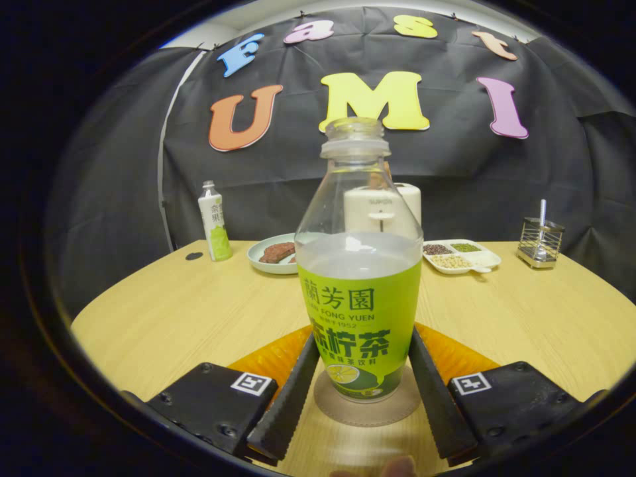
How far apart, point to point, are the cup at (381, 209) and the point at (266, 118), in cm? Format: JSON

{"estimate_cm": 71.5}

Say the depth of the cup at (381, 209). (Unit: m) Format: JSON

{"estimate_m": 0.086}

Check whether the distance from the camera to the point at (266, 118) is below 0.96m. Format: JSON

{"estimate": true}

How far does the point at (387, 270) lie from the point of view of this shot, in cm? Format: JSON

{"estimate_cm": 8.1}

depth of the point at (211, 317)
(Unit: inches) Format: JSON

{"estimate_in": 11.0}

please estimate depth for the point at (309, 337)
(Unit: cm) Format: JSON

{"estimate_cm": 12.6}

